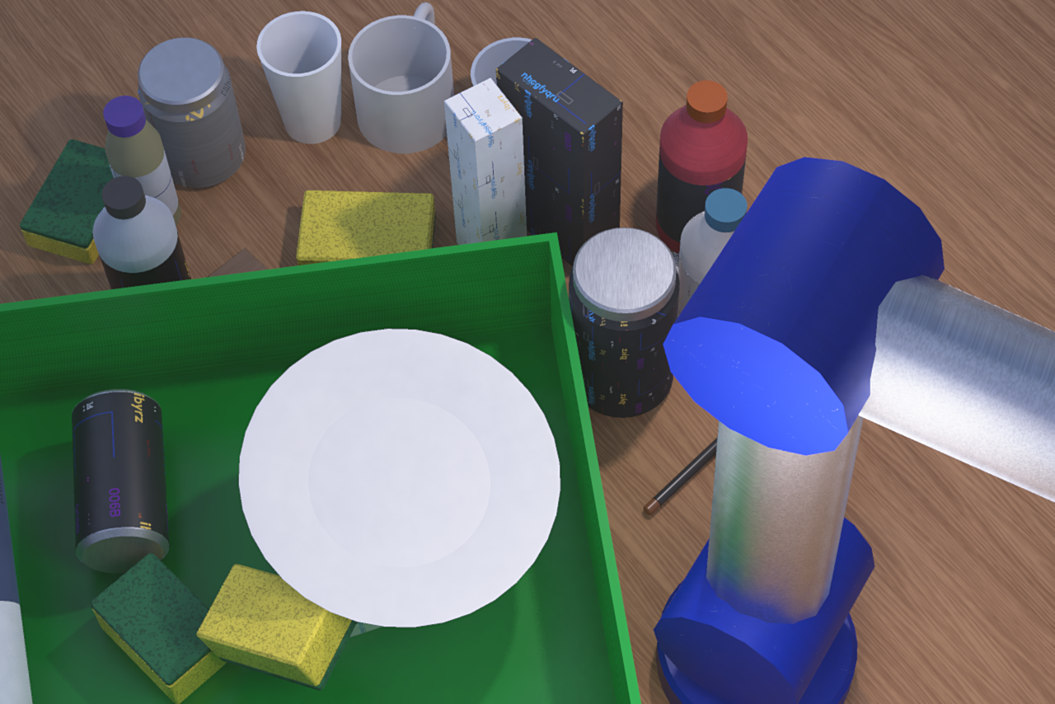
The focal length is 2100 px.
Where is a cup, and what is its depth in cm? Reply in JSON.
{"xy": [306, 92], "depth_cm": 167.4}
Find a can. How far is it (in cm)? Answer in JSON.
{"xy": [119, 480], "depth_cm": 150.3}
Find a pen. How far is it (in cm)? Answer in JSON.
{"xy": [681, 478], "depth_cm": 156.1}
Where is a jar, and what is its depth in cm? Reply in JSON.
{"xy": [624, 319], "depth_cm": 148.0}
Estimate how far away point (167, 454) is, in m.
1.59
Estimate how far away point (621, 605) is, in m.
1.39
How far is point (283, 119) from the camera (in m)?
1.73
